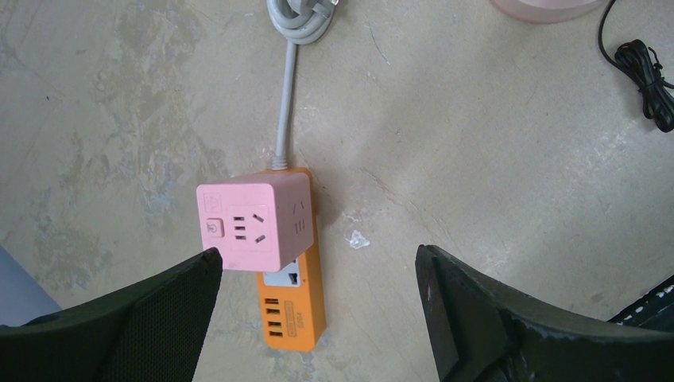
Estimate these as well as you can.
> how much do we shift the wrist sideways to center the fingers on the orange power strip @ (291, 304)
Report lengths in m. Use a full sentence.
Measured sideways from the fingers, the position of the orange power strip @ (291, 304) is 0.036 m left.
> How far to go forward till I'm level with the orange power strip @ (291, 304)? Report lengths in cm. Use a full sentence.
Along where the gripper points, the separation between its tips and the orange power strip @ (291, 304) is 4.4 cm.
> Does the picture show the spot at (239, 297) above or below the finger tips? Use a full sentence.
In the picture, the spot at (239, 297) is below the finger tips.
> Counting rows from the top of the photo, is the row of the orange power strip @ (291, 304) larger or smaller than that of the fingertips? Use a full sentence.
The row number is larger for the orange power strip @ (291, 304).
